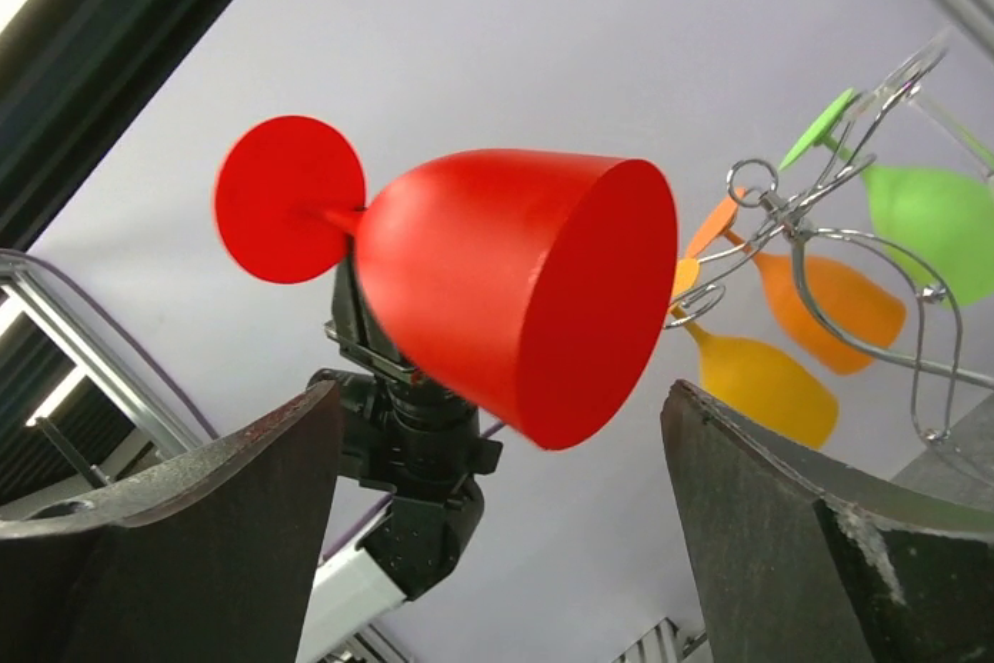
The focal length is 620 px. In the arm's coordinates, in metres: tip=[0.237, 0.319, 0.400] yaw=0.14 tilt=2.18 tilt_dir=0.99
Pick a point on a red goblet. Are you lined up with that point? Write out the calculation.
Red goblet: pixel (513, 242)
Spot straight below the gripper: (501, 391)
Error right in the image ~ 0.027 m
Error up in the image ~ 0.000 m
Image right, in the arm's axes = (cos(yaw), sin(yaw)) = (cos(0.14), sin(0.14)) = (0.990, 0.140)
Image up, in the arm's axes = (-sin(yaw), cos(yaw)) = (-0.140, 0.990)
Move = error right * image right + error up * image up = 0.027 * (0.990, 0.140) + 0.000 * (-0.140, 0.990) = (0.027, 0.004) m
Target = tip + move = (0.237, 0.319) + (0.027, 0.004) = (0.264, 0.323) m
Length of the move = sqrt(0.027**2 + 0.004**2) = 0.027 m
Lined up (within 0.02 m)? 0.027 >= 0.02, so no
